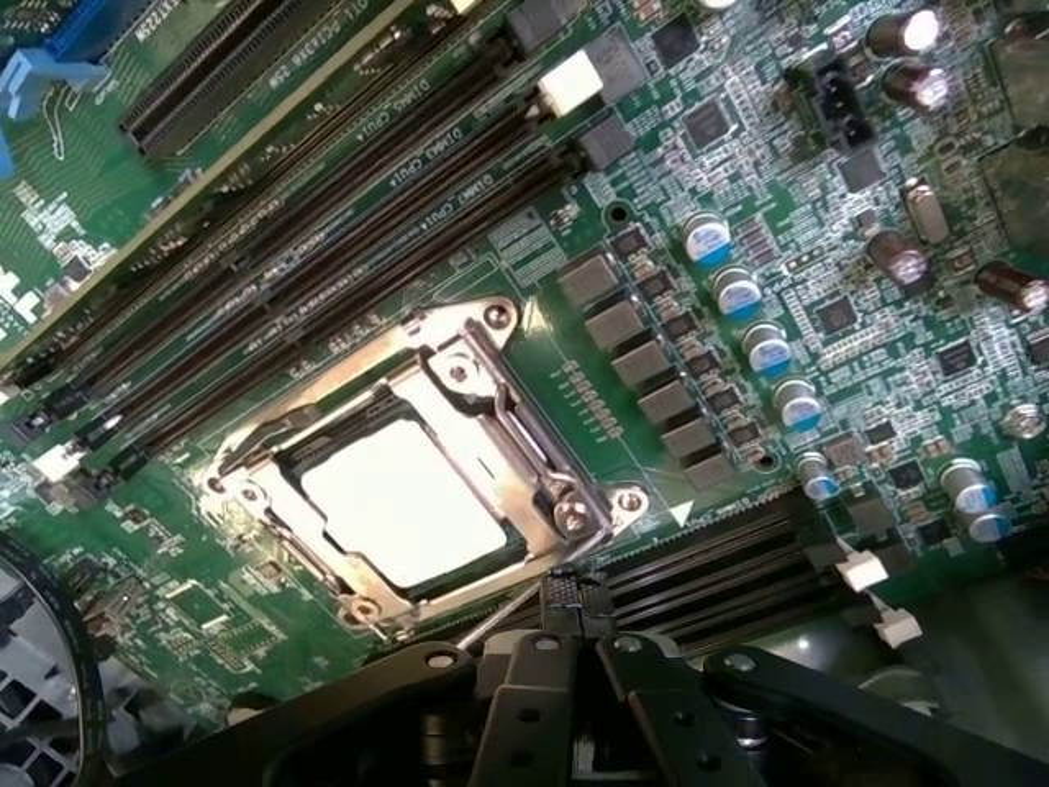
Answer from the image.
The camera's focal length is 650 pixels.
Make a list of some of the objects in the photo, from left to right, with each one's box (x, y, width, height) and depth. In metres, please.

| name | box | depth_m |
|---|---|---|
| green motherboard | [0, 0, 1049, 725] | 0.123 |
| black memory slot | [66, 48, 440, 352] | 0.129 |
| black memory slot | [100, 107, 434, 321] | 0.138 |
| black memory slot | [111, 154, 468, 321] | 0.119 |
| black memory slot | [120, 0, 213, 157] | 0.110 |
| cylindrical capacitor | [683, 212, 48, 57] | 0.115 |
| cylindrical capacitor | [711, 267, 51, 51] | 0.119 |
| cylindrical capacitor | [742, 323, 50, 54] | 0.124 |
| cylindrical capacitor | [772, 379, 51, 52] | 0.129 |
| cylindrical capacitor | [795, 451, 44, 51] | 0.139 |
| cylindrical capacitor | [865, 10, 76, 47] | 0.096 |
| cylindrical capacitor | [865, 230, 66, 57] | 0.111 |
| cylindrical capacitor | [882, 59, 69, 52] | 0.097 |
| cylindrical capacitor | [939, 457, 59, 58] | 0.137 |
| cylindrical capacitor | [959, 512, 52, 31] | 0.138 |
| cylindrical capacitor | [975, 261, 74, 51] | 0.115 |

